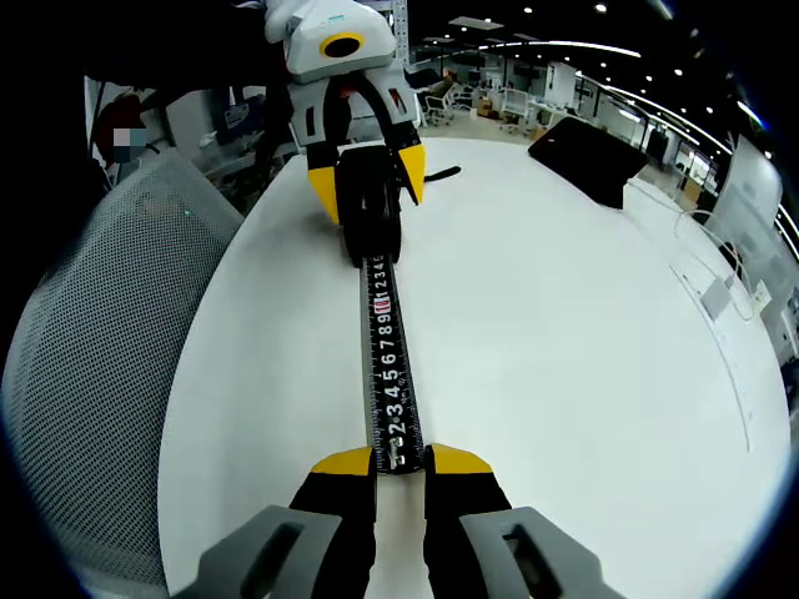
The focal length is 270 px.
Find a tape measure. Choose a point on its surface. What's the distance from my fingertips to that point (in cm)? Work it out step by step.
Where the fingertips would meet: at (409, 436), depth ~ 12.5 cm
Tape measure: at (397, 443), depth ~ 11.4 cm
Forward = object depth - fingertip depth = 11.4 - 12.5 = -1.1 cm
Right of the fingertips ~ -0.6 cm
Down from the fingertips ~ -0.2 cm
Total distance = sqrt(forward**2 + right**2 + down**2) = sqrt((-1.1)**2 + (-0.6)**2 + (-0.2)**2) = 1.3 cm
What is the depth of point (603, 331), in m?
0.161
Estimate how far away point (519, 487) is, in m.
0.108
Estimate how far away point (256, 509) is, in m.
0.101
